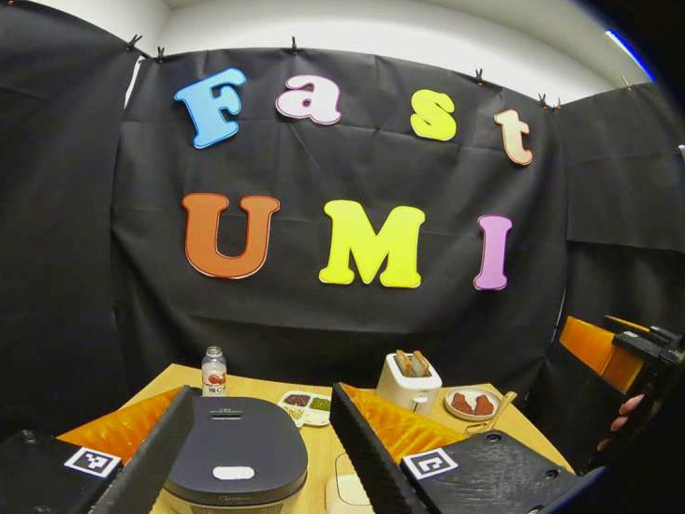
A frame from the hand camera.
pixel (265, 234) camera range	87.1 centimeters
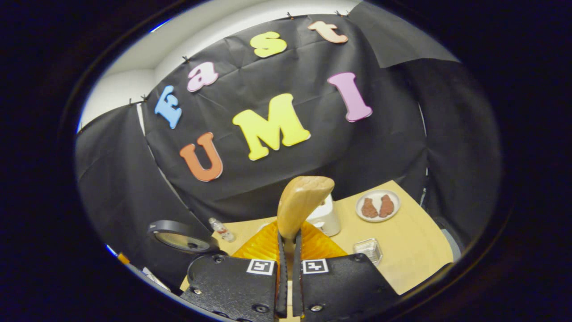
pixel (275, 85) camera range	66.5 centimeters
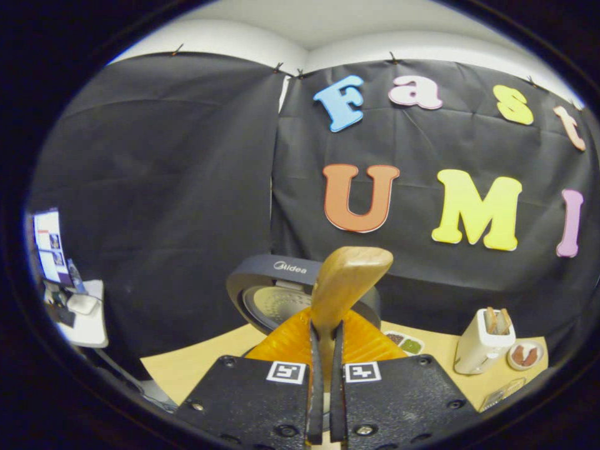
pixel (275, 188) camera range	90.0 centimeters
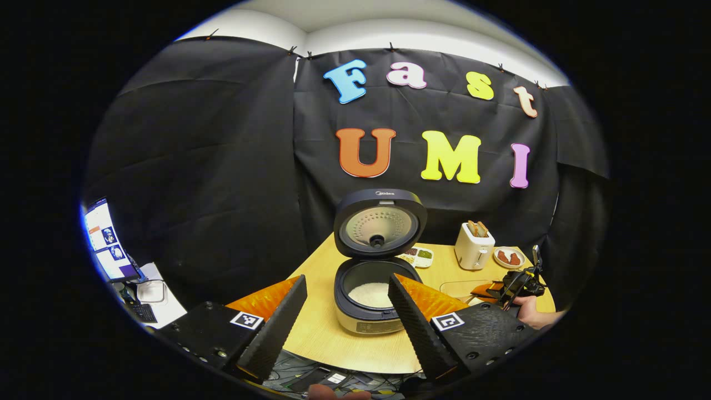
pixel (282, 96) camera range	74.4 centimeters
